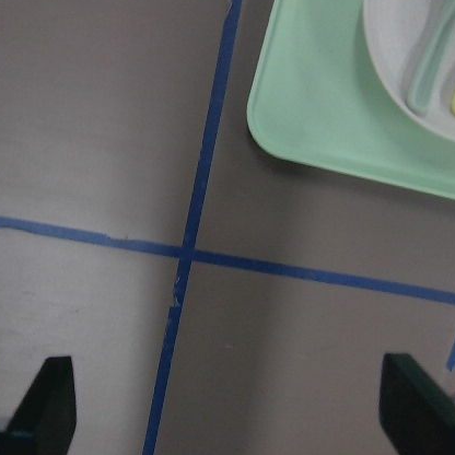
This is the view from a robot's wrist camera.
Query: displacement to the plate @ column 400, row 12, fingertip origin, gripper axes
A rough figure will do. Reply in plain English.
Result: 0.13 m right, 0.15 m up and 0.22 m forward to get there.
